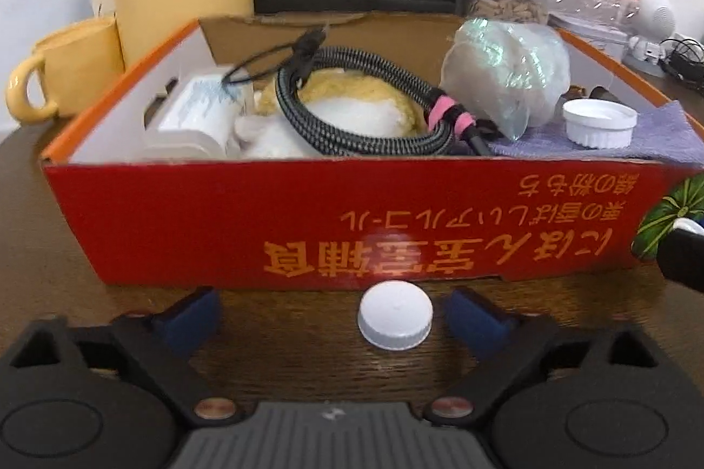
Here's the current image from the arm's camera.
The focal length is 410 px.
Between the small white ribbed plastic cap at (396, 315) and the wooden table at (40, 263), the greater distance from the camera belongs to the wooden table.
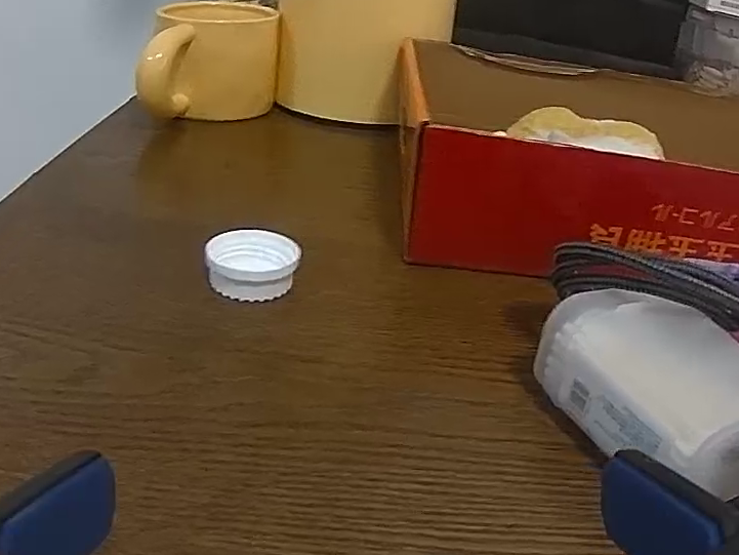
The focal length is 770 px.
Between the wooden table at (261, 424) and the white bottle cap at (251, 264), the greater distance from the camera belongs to the white bottle cap.
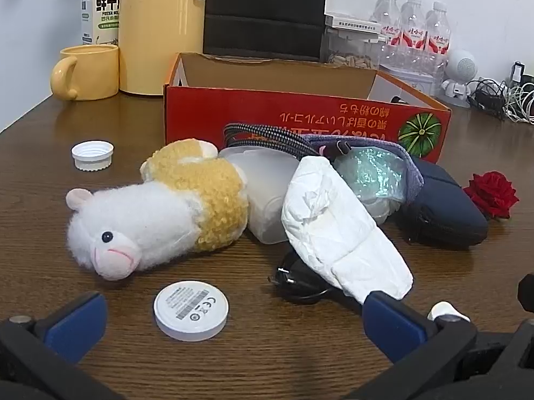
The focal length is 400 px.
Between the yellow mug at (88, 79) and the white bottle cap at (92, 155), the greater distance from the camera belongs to the yellow mug.
